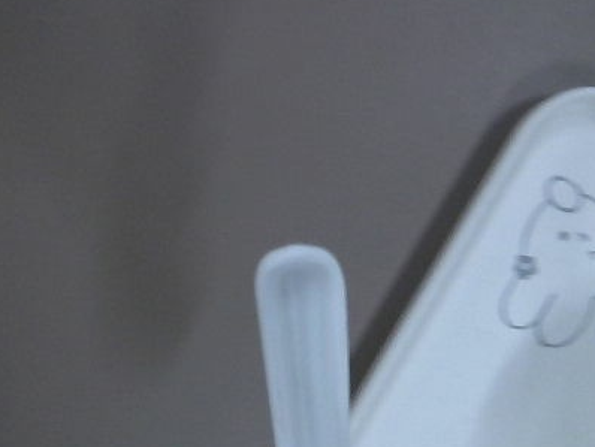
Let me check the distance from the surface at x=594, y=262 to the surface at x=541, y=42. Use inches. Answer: 3.6in
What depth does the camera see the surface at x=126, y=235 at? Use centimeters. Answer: 24.4cm
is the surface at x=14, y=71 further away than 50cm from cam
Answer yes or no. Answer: no
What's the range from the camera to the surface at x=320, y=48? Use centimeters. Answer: 25.7cm
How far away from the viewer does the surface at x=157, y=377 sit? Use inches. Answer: 9.9in
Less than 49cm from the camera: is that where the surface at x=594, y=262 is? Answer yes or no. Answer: yes
